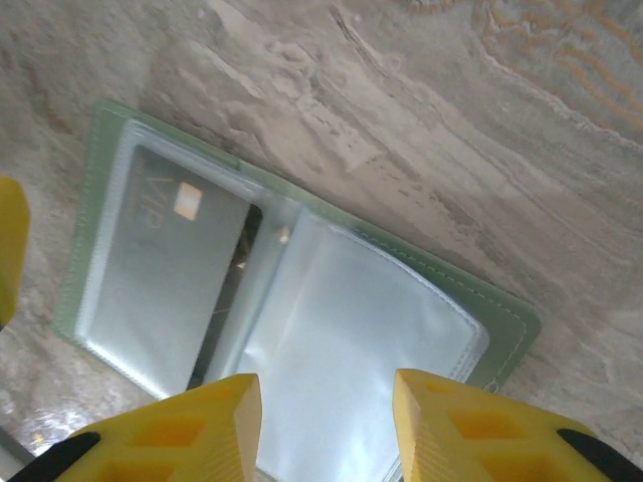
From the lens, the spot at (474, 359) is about 11.7 centimeters away.
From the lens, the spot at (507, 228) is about 10.8 centimeters away.
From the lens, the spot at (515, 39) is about 10.0 centimeters away.
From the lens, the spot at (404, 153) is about 11.4 centimeters away.
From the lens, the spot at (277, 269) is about 13.4 centimeters away.
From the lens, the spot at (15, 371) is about 19.4 centimeters away.
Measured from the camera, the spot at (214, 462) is 6.0 centimeters away.
